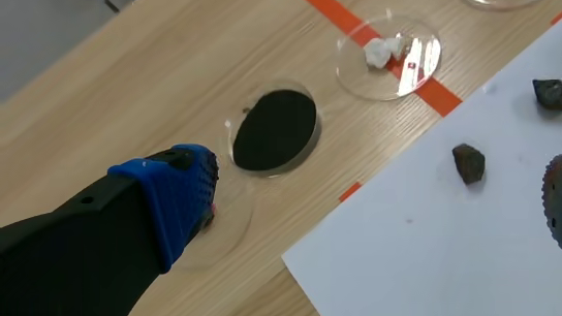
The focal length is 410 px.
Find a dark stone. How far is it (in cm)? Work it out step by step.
Position in the image: (469, 159)
Edge pixels: (464, 144), (476, 181)
Apparent size = sqrt((476 - 464)^2 + (181 - 144)^2) = 39 px
Actual size: about 2.7 cm
Depth = focal length * actual size / apparent size = 410 * 2.7 / 39 = 28.4 cm
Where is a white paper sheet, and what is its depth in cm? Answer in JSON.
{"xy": [441, 282], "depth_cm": 26.5}
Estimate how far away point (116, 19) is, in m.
0.48
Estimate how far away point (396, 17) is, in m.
0.37
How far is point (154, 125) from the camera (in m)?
0.40
